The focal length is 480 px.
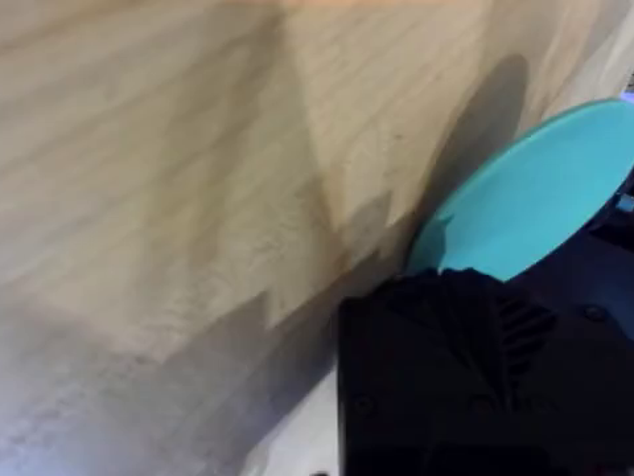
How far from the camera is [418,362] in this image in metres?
0.140

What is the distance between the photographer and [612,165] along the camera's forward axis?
194 millimetres

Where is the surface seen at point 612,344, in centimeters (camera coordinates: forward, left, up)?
(14.5, -9.1, -3.3)

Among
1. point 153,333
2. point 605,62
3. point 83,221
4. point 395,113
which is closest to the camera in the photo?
point 83,221

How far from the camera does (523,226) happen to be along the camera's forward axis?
0.205 metres

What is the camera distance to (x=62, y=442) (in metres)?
0.079

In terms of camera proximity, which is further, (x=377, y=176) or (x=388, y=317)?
(x=388, y=317)

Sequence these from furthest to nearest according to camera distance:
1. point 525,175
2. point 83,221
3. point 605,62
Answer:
point 605,62, point 525,175, point 83,221

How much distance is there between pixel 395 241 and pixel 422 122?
4.2cm

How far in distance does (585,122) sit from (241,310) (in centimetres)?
14.3

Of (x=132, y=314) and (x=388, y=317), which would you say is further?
(x=388, y=317)

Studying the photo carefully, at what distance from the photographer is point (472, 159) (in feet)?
0.668

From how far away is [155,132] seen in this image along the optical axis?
0.067 m

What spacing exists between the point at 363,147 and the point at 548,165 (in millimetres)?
100

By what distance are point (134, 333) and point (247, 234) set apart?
0.091 ft

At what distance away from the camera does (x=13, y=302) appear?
6.1cm

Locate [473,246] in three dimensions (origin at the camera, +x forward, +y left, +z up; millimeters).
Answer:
(201, -66, -4)

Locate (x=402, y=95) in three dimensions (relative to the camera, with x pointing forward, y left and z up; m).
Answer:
(0.124, -0.022, 0.036)

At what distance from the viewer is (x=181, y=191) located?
0.076 m

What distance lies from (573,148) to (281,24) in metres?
0.146

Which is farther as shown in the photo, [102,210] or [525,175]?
[525,175]

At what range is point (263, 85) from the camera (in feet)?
0.263
